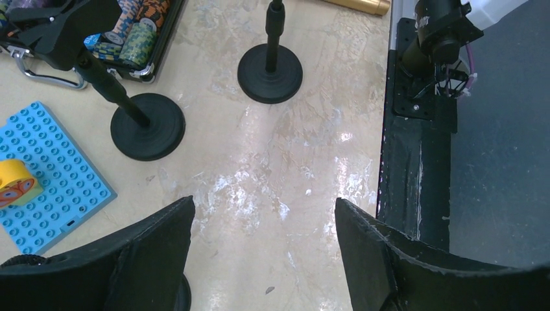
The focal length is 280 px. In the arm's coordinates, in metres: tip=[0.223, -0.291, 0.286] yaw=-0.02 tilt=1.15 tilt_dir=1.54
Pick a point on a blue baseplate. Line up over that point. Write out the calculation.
Blue baseplate: at (37, 142)
Spot straight below the gripper: (265, 231)
Error right in the image ~ -0.333 m
Error up in the image ~ 0.121 m
Image right, in the arm's axes = (cos(yaw), sin(yaw)) = (cos(-0.02), sin(-0.02)) = (1.000, -0.020)
Image up, in the arm's axes = (-sin(yaw), cos(yaw)) = (0.020, 1.000)
Move = error right * image right + error up * image up = -0.333 * (1.000, -0.020) + 0.121 * (0.020, 1.000) = (-0.331, 0.128) m
Target = tip + move = (0.223, -0.291) + (-0.331, 0.128) = (-0.108, -0.163) m
Distance to move = sqrt((-0.331)**2 + 0.128**2) = 0.355 m
Lined up before the move (within 0.02 m)? 0.355 >= 0.02, so no
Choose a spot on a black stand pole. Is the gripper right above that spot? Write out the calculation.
Black stand pole: at (270, 74)
Spot straight below the gripper: (265, 231)
Error right in the image ~ 0.003 m
Error up in the image ~ 0.249 m
Image right, in the arm's axes = (cos(yaw), sin(yaw)) = (cos(-0.02), sin(-0.02)) = (1.000, -0.020)
Image up, in the arm's axes = (-sin(yaw), cos(yaw)) = (0.020, 1.000)
Move = error right * image right + error up * image up = 0.003 * (1.000, -0.020) + 0.249 * (0.020, 1.000) = (0.008, 0.249) m
Target = tip + move = (0.223, -0.291) + (0.008, 0.249) = (0.231, -0.042) m
Distance to move = sqrt(0.008**2 + 0.249**2) = 0.249 m
Lined up (within 0.02 m)? 0.249 >= 0.02, so no
